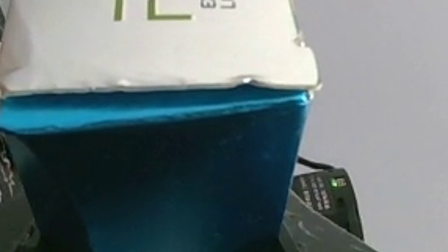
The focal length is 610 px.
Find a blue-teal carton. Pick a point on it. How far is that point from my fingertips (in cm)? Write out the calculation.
Where the fingertips would meet: at (168, 169), depth ≈ 14.9 cm
Blue-teal carton: at (154, 85), depth ≈ 7.2 cm
Ahead = object depth − fingertip depth = 7.2 − 14.9 = -7.7 cm
Right of the fingertips ≈ -0.1 cm
Down from the fingertips ≈ -2.0 cm
Straight-line distance = √(ahead² + right² + down²) = √((-7.7)² + (-0.1)² + (-2.0)²) = 8.0 cm
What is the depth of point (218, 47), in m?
0.076
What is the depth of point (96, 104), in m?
0.073
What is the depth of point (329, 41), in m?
0.918
